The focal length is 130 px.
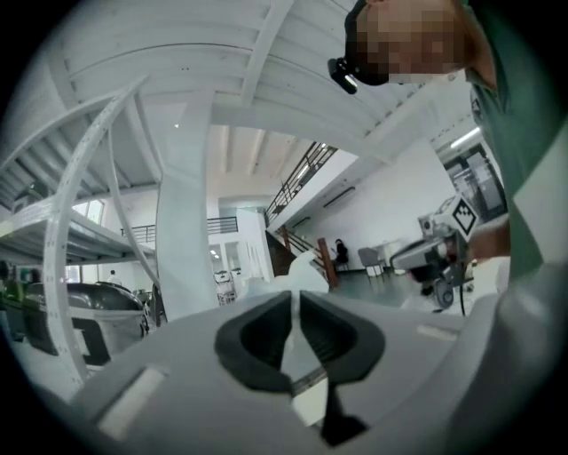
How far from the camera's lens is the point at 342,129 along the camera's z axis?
1.695 metres

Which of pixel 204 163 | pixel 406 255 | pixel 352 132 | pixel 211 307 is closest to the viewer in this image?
pixel 406 255

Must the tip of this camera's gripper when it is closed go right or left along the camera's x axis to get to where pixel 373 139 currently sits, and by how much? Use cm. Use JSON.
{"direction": "right", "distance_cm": 141.0}

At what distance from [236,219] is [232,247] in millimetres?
1446

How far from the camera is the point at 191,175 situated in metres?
0.595

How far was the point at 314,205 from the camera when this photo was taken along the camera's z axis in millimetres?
4632

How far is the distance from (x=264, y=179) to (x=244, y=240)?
176.31 inches

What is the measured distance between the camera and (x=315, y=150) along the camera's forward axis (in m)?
3.475

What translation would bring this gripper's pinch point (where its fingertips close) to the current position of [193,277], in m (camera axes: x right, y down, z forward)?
(-0.423, 0.164, 0.371)

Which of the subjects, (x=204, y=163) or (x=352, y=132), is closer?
(x=204, y=163)

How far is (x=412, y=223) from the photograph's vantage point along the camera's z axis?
247.8cm

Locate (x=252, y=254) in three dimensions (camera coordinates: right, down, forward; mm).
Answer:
(-1042, 751, 3506)

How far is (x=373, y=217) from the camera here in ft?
11.036

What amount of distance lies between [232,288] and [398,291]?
4836 mm

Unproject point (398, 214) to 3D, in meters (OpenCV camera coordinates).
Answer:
(2.602, -0.299, 2.760)

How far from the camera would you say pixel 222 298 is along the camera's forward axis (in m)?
3.577

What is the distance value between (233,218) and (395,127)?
6874 mm

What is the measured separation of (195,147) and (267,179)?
24.196 ft

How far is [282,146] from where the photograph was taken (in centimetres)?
571.7

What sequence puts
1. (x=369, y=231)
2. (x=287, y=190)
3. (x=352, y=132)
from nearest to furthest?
(x=352, y=132)
(x=369, y=231)
(x=287, y=190)

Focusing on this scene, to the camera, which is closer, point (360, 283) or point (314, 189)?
point (360, 283)

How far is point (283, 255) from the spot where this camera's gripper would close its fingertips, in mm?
4612

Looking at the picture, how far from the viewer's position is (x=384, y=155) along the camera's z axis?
7.741 ft

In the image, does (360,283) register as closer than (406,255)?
No

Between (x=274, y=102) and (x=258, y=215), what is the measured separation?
6.858ft

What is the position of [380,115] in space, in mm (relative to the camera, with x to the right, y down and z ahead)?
(1392, -1735, 1502)

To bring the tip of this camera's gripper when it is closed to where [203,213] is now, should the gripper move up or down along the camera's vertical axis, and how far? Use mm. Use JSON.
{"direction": "up", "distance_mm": 127}
